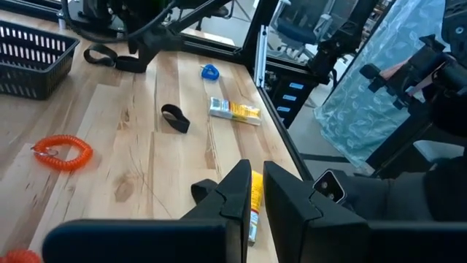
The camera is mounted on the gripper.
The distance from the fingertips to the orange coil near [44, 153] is 0.258 meters.
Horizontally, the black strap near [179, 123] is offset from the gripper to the left.
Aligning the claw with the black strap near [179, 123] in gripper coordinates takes 0.094 meters to the left and 0.052 meters down.
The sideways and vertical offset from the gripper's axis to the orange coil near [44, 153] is 0.216 meters to the left and 0.051 meters down.
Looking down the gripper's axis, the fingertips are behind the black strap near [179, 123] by 0.240 meters.
